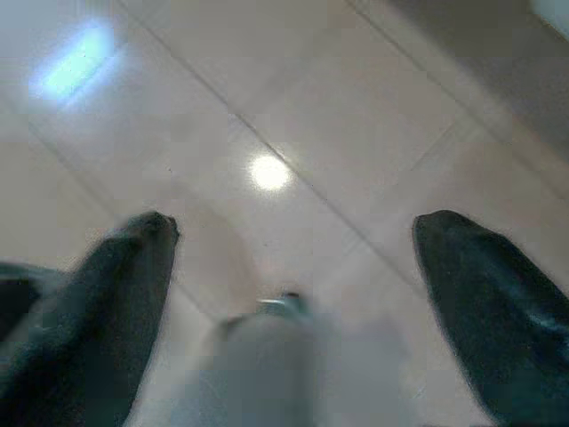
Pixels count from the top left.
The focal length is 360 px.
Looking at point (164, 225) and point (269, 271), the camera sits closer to point (164, 225).
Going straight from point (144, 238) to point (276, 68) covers 64.5 cm.
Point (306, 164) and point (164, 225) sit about 56.9 cm from each other.
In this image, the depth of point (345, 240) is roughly 63.6 cm.
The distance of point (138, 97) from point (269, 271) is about 41.1 cm.
